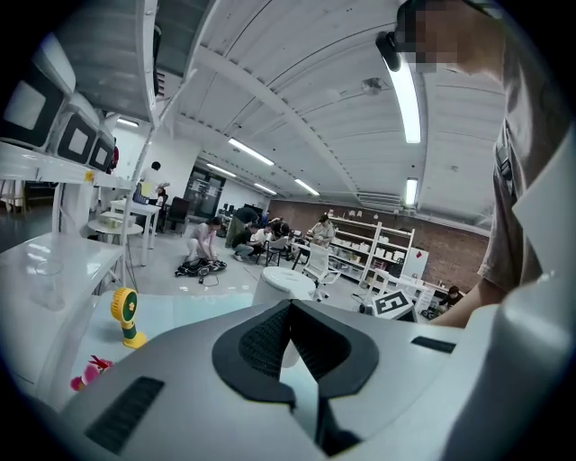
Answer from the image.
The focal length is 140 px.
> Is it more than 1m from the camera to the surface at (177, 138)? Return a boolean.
true
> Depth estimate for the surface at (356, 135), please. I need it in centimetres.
194cm
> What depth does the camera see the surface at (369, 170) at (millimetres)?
2841mm
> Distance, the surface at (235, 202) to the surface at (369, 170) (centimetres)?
443cm
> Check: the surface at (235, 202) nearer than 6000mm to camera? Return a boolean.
true
